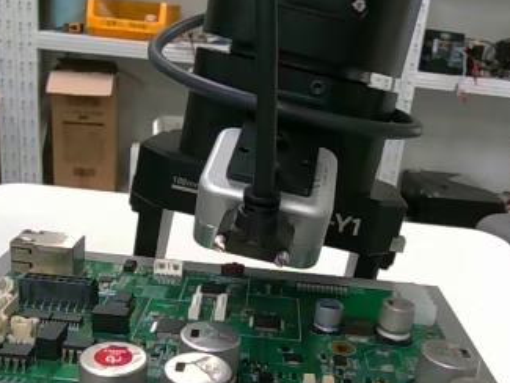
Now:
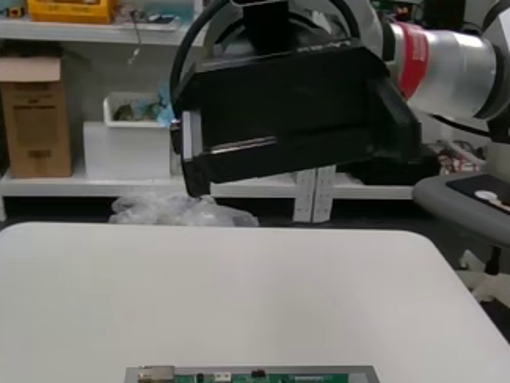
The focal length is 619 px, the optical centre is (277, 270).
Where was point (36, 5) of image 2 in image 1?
[95, 20]
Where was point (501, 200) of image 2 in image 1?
out of view
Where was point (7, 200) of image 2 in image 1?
hidden
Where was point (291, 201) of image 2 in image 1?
hidden
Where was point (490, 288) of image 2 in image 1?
out of view
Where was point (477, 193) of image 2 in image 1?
out of view
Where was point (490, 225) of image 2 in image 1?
out of view
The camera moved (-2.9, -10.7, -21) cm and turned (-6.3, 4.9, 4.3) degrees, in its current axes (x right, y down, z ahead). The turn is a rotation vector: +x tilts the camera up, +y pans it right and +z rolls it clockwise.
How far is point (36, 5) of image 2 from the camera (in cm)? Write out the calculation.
Match in image 1: (95, 20)
Lens distortion: small
Corrected for the turn = (95, 20) rotated by (6.3, -4.9, -4.3) degrees = (2, -55)
Shift in y = -55 − 5 = -60 px
Pixels from centre = -55 − 270 = -325 px
Depth = (focal length × move down − pixels from centre × move ahead) / shift = (619 × (-10.7) − (-325) × (-21)) / (-60) = (-6623.3 − 6825) / (-60) = -13448.3 / (-60) = 224.1 cm
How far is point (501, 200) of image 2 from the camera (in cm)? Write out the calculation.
Match in image 1: out of view, so can't triangulate
Depth ≈ 204.2 cm
